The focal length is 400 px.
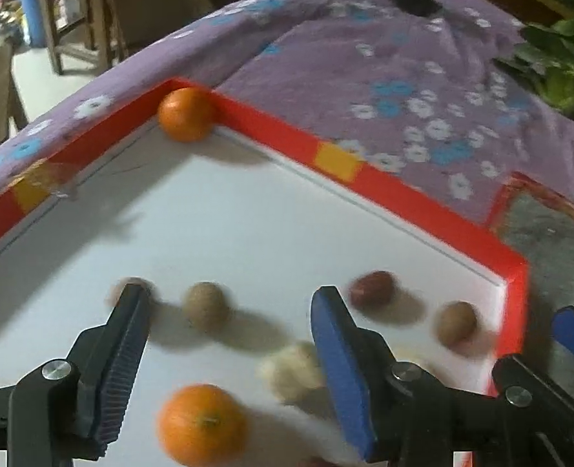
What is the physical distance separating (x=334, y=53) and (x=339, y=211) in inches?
7.61

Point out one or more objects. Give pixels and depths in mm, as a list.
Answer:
- purple flowered cloth (427, 83): 356 mm
- orange (201, 424): 123 mm
- brown round fruit (208, 305): 164 mm
- pale chunk (288, 369): 144 mm
- red date (373, 289): 190 mm

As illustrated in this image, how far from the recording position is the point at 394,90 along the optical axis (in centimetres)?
33.6

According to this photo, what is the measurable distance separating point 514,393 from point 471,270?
0.564 ft

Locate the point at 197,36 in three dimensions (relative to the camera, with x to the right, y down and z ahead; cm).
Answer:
(-7.4, -17.0, 30.8)

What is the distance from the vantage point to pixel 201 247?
20.1 centimetres

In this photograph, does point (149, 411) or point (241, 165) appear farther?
point (241, 165)

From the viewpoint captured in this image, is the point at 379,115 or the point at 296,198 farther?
the point at 379,115

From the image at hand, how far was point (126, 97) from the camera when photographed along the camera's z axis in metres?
0.252

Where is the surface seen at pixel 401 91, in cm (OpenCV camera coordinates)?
(10.8, -12.7, 33.8)

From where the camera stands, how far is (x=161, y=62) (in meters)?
0.280

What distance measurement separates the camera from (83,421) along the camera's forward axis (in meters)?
0.064

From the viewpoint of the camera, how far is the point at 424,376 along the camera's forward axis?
0.268ft

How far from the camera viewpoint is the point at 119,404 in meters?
0.079

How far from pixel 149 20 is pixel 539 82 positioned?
86.4 cm

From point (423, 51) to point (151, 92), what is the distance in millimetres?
314

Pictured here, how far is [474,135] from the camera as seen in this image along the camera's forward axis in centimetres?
32.2

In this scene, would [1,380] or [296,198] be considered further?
[296,198]
